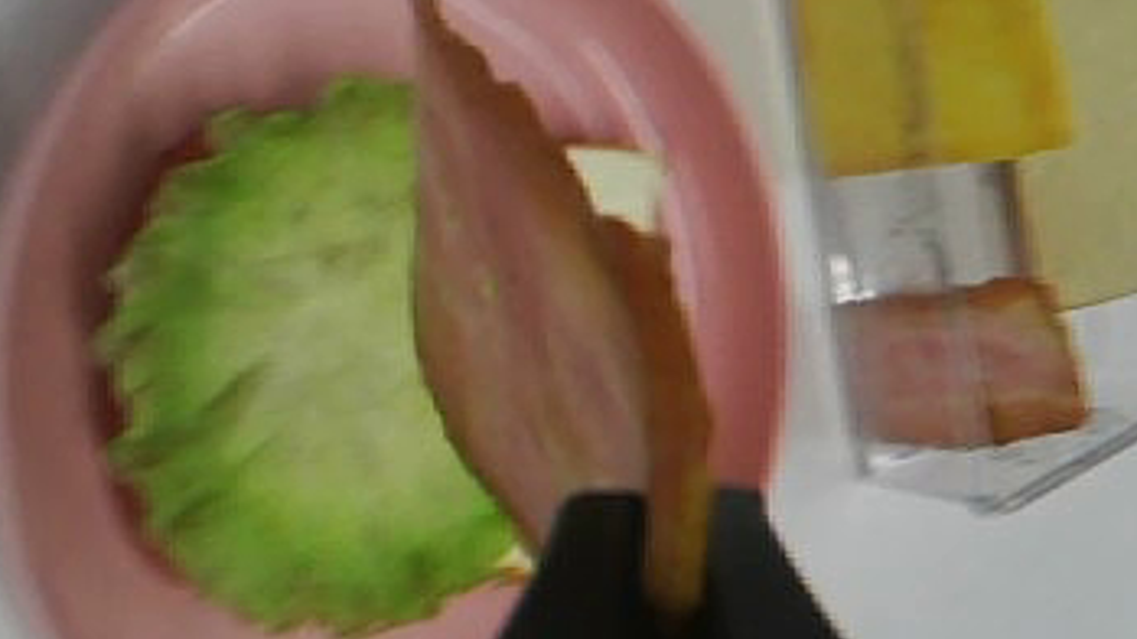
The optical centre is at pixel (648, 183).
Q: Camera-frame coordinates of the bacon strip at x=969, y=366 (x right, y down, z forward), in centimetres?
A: (8.7, 5.1, 44.0)
